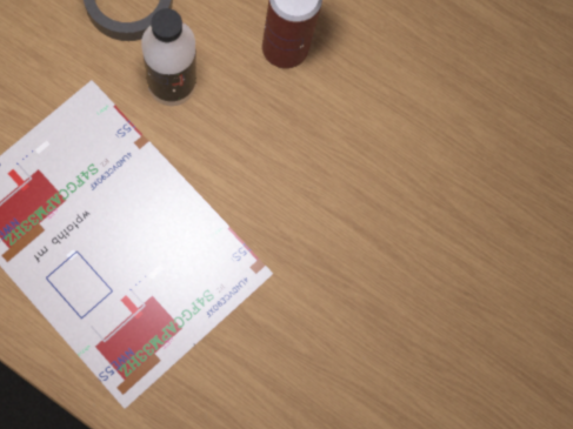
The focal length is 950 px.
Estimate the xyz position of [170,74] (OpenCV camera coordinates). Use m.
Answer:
(-0.118, -0.142, 0.956)

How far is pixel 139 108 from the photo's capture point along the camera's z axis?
3.425 feet

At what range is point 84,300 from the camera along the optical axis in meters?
0.990

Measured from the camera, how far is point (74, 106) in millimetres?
1038

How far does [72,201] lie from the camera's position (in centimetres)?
101.3

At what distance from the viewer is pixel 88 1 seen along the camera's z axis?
104.2 cm

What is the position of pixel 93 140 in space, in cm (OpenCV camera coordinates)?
(-21.3, -8.2, 103.1)

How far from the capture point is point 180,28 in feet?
2.946

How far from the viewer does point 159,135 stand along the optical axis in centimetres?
103.9

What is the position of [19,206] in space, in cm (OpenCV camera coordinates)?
(-28.9, -0.9, 100.7)

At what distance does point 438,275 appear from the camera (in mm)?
1030

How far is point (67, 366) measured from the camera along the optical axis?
0.974 m
